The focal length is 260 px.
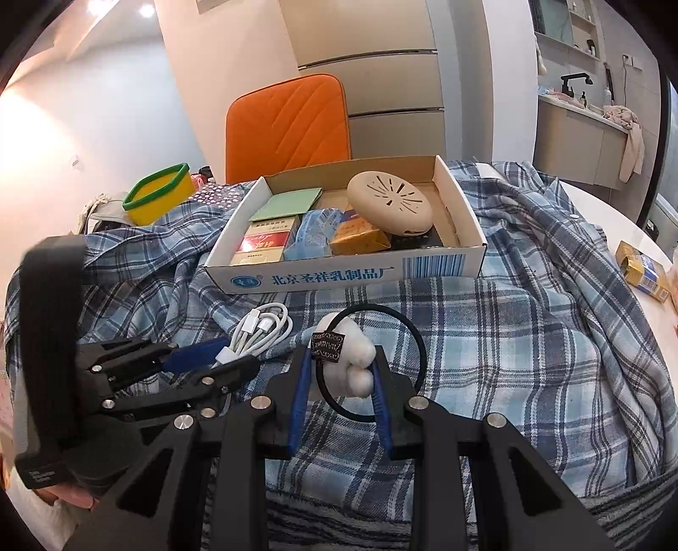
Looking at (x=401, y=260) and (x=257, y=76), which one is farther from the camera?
(x=257, y=76)

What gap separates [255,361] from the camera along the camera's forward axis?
172 millimetres

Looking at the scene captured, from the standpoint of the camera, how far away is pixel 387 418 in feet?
0.250

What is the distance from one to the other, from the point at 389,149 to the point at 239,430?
107.9 cm

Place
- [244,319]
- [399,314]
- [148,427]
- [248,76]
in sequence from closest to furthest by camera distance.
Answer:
1. [148,427]
2. [399,314]
3. [244,319]
4. [248,76]

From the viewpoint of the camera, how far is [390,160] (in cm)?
30.0

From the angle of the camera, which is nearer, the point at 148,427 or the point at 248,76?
the point at 148,427

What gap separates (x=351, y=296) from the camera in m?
0.206

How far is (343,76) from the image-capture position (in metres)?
0.724

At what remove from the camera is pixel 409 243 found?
208mm

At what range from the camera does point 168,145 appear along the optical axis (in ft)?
7.342

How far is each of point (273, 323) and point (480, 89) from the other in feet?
4.328

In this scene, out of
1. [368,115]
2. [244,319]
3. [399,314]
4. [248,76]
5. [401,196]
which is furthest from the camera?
[248,76]

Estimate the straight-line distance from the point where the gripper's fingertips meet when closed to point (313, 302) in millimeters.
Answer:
90

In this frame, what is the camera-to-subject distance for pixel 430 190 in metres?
0.297

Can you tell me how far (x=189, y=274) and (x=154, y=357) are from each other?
0.460ft

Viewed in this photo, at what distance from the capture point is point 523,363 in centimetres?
13.8

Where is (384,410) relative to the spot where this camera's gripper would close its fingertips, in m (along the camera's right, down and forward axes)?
(0.014, 0.005, -0.050)

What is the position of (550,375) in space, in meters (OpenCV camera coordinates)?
(0.138, 0.059, 0.121)

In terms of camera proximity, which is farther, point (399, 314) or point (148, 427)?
point (399, 314)

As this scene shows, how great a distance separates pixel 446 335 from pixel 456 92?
60.93 inches

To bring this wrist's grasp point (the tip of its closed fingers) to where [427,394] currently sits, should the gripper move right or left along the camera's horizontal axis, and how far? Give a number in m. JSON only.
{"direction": "right", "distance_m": 0.054}

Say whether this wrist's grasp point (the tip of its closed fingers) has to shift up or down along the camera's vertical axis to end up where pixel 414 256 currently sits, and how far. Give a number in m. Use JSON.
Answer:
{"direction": "up", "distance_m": 0.058}

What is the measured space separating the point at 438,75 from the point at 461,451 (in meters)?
1.071

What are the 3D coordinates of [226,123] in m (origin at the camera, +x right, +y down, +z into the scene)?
(-0.277, -0.402, 0.509)

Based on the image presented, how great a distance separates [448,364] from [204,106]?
6.030ft

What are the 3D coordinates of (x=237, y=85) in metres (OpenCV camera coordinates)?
(-0.604, -1.189, 1.114)
